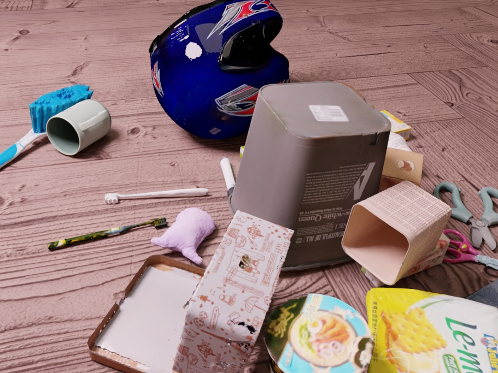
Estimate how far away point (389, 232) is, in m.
0.628
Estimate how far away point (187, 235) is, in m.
0.756
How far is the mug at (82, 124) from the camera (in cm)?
98.1
